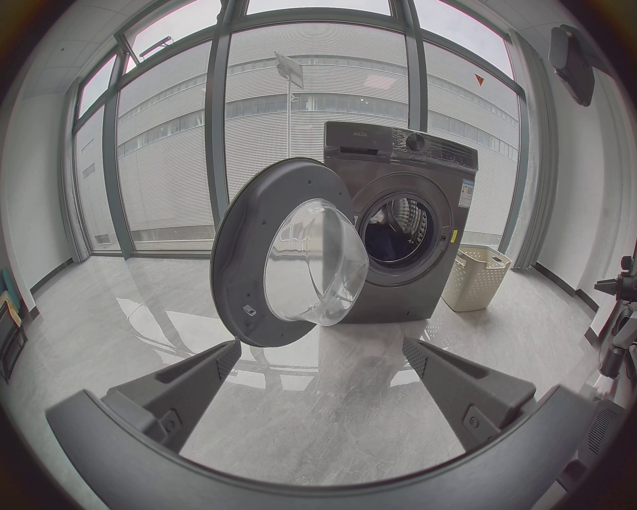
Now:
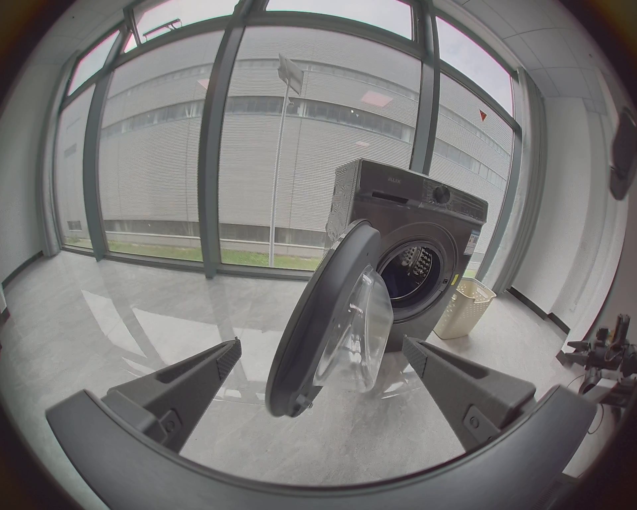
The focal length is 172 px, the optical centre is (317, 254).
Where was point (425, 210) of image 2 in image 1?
[400, 160]
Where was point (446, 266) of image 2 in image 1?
[439, 220]
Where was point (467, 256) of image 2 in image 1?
[463, 209]
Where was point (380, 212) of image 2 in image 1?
[352, 166]
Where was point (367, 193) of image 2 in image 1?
[334, 148]
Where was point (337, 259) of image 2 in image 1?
[265, 174]
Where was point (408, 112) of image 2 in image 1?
[401, 89]
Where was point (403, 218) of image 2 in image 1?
[378, 169]
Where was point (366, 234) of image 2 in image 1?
[303, 163]
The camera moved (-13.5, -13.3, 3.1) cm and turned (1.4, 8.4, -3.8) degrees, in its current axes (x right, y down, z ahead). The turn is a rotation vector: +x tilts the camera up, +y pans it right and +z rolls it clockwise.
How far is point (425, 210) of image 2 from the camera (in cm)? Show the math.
Match in image 1: (400, 160)
Lens distortion: too large to triangulate
Depth ≈ 48.9 cm
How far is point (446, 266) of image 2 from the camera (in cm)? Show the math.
Match in image 1: (439, 220)
Lens distortion: too large to triangulate
Depth ≈ 60.0 cm
